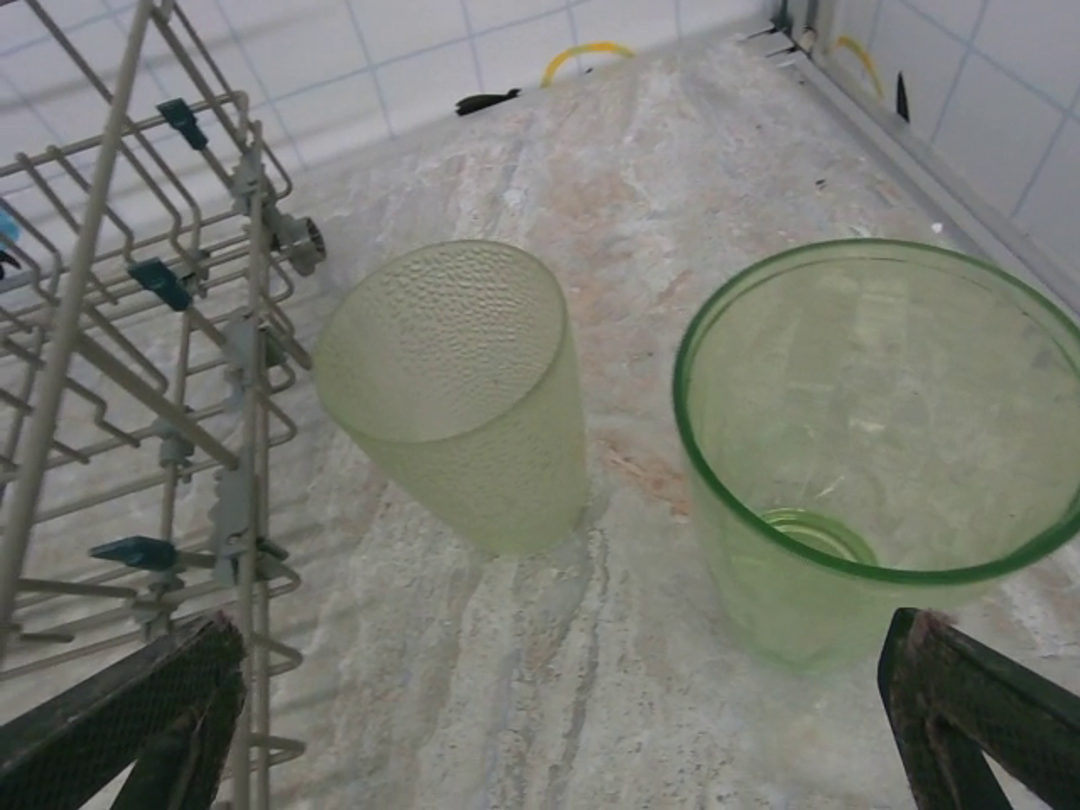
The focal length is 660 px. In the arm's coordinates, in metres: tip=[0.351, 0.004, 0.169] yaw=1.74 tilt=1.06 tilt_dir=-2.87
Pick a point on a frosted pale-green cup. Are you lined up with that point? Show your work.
Frosted pale-green cup: pixel (456, 390)
Spot straight below the gripper: (645, 765)
Offset right in the picture ≈ -0.064 m
Offset up in the picture ≈ 0.133 m
Picture right, in the arm's axes = (cos(yaw), sin(yaw)) = (cos(1.74), sin(1.74)) = (-0.168, 0.986)
Picture up, in the arm's axes = (-sin(yaw), cos(yaw)) = (-0.986, -0.168)
Move = offset right × picture right + offset up × picture up = -0.064 × (-0.168, 0.986) + 0.133 × (-0.986, -0.168) = (-0.120, -0.085) m
Target = tip + move = (0.351, 0.004) + (-0.120, -0.085) = (0.231, -0.081) m
Length of the move = √((-0.120)² + (-0.085)²) = 0.147 m
Lined up (within 0.02 m)? 0.147 ≥ 0.02, so no
